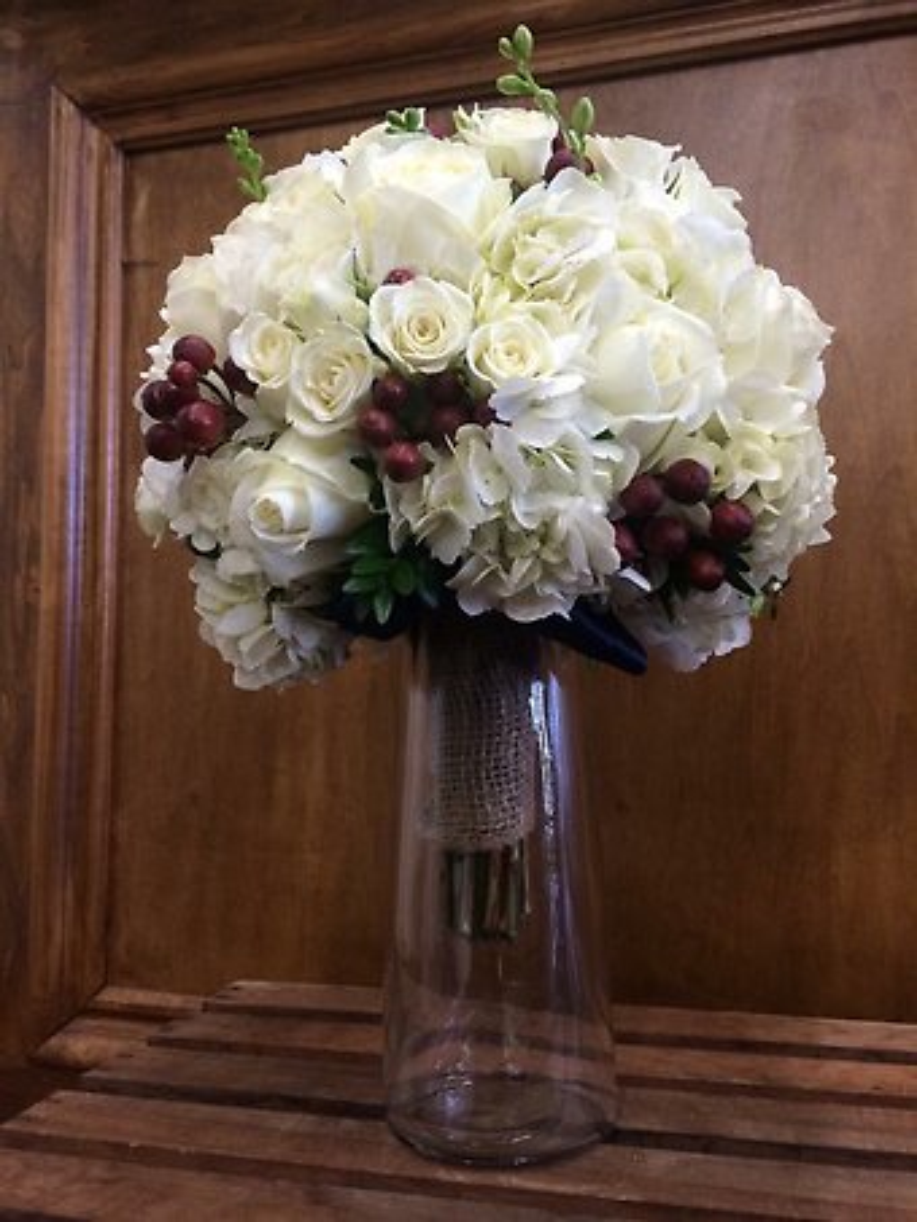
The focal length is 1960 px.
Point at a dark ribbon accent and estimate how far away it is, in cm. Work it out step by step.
Location: (554, 627)
Endpoints: (322, 611), (645, 651)
Apparent span = √((645 − 322)² + (651 − 611)²) = 325 px
True span ≈ 13.0 cm
Distance from the camera = focal length × true span ÷ apparent span = 1960 × 13.0 ÷ 325 = 78.4 cm
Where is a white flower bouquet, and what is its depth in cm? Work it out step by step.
Location: (486, 395)
Endpoints: (141, 405), (821, 384)
Apparent span = √((821 − 141)² + (405 − 384)²) = 680 px
True span ≈ 26.0 cm
Distance from the camera = focal length × true span ÷ apparent span = 1960 × 26.0 ÷ 680 = 74.9 cm
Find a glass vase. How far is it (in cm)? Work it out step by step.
Location: (494, 907)
Endpoints: (484, 616), (500, 1161)
Apparent span = √((500 − 484)² + (1161 − 616)²) = 545 px
True span ≈ 22.5 cm
Distance from the camera = focal length × true span ÷ apparent span = 1960 × 22.5 ÷ 545 = 80.9 cm
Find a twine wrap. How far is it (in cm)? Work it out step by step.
Location: (481, 735)
Endpoints: (478, 851), (484, 619)
Apparent span = √((484 − 478)² + (851 − 619)²) = 232 px
True span ≈ 9.4 cm
Distance from the camera = focal length × true span ÷ apparent span = 1960 × 9.4 ÷ 232 = 79.4 cm
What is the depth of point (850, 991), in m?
0.995
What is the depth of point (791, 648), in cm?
101.1
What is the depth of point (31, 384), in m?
1.132
